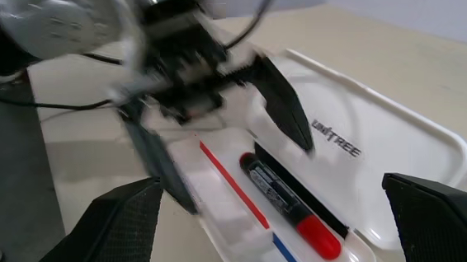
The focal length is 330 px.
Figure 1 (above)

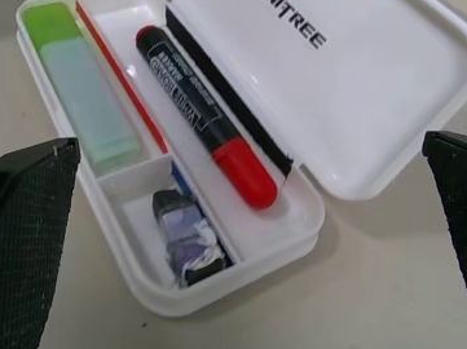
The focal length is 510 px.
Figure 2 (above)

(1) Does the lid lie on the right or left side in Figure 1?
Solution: right
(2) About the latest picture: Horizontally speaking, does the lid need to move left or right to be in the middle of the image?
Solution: left
